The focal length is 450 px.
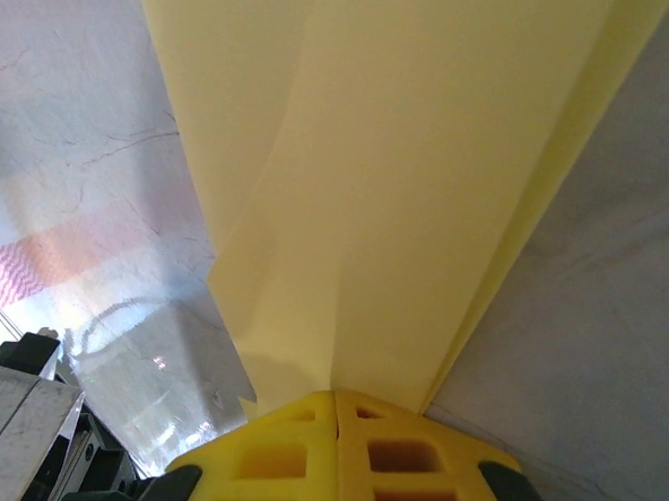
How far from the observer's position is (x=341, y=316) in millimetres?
80

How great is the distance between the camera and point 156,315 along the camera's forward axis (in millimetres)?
147

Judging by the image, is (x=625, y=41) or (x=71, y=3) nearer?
(x=625, y=41)

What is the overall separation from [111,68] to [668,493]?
120mm

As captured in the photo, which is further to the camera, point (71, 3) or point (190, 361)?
point (190, 361)

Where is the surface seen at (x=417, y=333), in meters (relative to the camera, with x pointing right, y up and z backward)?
(0.013, -0.013, -0.069)

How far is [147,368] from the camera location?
184 millimetres

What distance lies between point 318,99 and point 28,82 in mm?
115

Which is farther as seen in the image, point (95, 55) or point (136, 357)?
point (136, 357)

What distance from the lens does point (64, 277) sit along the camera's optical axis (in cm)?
20.8

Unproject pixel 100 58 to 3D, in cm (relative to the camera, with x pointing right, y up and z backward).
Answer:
(-5.2, 4.2, -9.7)

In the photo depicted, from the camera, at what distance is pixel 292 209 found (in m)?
0.076

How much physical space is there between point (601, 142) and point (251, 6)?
0.049m

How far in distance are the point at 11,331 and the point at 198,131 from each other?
20.59 inches

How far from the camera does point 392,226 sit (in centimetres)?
6.3

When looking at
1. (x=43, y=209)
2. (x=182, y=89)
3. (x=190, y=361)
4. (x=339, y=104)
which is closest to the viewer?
(x=339, y=104)

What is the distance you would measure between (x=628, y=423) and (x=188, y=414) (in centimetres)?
15.9

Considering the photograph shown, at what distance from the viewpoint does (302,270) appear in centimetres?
8.2

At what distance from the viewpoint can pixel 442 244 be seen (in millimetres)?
59

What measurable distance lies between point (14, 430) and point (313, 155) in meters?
0.079

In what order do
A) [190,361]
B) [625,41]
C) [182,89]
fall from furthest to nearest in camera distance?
1. [190,361]
2. [182,89]
3. [625,41]

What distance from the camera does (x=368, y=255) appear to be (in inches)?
2.71

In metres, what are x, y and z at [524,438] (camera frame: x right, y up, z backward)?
(0.028, -0.028, -0.065)
